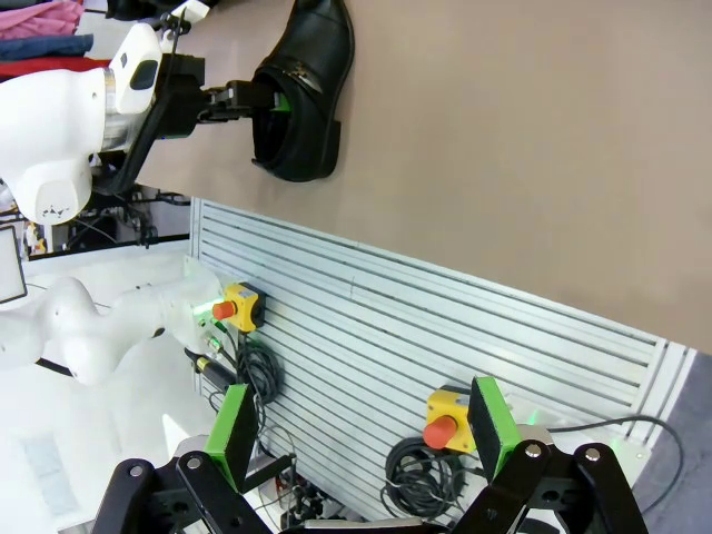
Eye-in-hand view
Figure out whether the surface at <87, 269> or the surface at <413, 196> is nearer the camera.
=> The surface at <413, 196>.
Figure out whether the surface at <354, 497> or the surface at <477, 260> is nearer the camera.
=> The surface at <477, 260>.
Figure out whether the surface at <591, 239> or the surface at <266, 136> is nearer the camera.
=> The surface at <591, 239>.
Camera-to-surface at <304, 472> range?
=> 86.1 cm.
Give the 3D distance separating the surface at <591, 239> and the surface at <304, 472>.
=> 80.1 cm.
